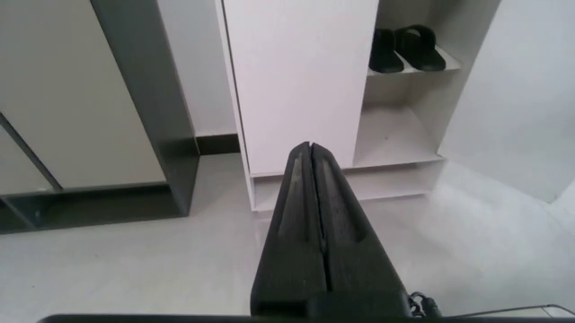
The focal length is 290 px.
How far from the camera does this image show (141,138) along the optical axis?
2.006 ft

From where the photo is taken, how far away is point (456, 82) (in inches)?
25.45

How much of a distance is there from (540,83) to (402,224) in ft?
1.377

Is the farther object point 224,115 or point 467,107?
point 224,115

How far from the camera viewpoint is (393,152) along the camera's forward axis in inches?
29.73

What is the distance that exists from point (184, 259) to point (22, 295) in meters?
0.350

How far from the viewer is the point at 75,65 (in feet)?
1.650

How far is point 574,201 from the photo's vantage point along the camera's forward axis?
2.671 ft

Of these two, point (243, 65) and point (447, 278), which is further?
point (447, 278)

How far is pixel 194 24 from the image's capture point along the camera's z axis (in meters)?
0.732

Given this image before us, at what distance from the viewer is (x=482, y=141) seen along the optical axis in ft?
2.117

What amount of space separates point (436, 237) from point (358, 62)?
0.495 metres

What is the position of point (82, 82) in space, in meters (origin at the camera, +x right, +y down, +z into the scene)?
(-0.368, -0.151, 0.522)

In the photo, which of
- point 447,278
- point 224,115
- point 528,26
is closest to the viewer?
point 528,26

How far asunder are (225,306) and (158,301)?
5.90 inches

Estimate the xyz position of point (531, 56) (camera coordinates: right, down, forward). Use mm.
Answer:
(437, -196, 519)

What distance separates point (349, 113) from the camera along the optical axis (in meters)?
0.610

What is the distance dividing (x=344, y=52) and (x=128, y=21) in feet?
1.339

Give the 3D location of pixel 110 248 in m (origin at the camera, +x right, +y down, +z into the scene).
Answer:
(-0.439, 0.206, 0.726)

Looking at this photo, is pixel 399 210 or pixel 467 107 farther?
pixel 399 210

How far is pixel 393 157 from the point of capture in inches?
29.24

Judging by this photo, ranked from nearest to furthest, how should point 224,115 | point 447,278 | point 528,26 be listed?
point 528,26
point 447,278
point 224,115

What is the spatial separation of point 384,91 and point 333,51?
417 millimetres
